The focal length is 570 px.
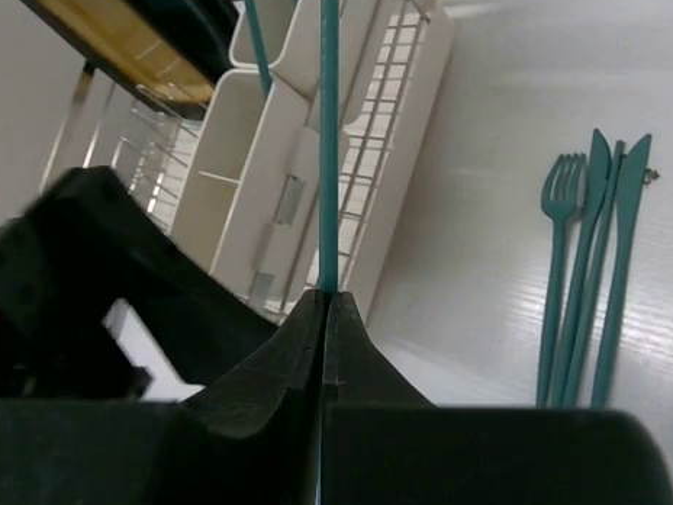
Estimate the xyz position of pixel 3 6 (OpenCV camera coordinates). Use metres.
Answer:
(-0.383, -0.283, 0.646)

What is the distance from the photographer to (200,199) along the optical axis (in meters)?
0.340

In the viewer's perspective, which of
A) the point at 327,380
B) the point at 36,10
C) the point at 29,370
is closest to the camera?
the point at 327,380

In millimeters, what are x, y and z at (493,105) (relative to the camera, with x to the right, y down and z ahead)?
(117, -110, 418)

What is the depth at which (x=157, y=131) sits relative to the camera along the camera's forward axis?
0.663m

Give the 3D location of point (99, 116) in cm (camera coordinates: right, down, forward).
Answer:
(-30.5, -17.5, 73.1)

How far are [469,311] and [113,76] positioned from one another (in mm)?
452

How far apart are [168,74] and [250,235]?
0.956 feet

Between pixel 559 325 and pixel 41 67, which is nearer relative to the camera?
pixel 559 325

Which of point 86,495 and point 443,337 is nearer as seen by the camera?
point 86,495

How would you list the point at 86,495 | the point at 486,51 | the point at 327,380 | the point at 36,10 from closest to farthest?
the point at 86,495, the point at 327,380, the point at 486,51, the point at 36,10

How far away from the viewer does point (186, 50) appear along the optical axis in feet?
1.542

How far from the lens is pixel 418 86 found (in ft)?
1.378

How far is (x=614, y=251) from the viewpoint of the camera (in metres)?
0.339

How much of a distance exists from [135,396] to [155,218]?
45.2 centimetres

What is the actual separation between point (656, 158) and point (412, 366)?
213 mm

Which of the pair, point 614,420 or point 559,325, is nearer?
point 614,420

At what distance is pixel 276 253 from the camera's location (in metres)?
0.339

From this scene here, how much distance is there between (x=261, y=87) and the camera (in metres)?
0.335

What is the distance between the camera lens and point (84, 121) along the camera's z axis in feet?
2.365

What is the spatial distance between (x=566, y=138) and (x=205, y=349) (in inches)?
10.98

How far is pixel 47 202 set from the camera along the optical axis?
193 mm

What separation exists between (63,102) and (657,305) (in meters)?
0.689
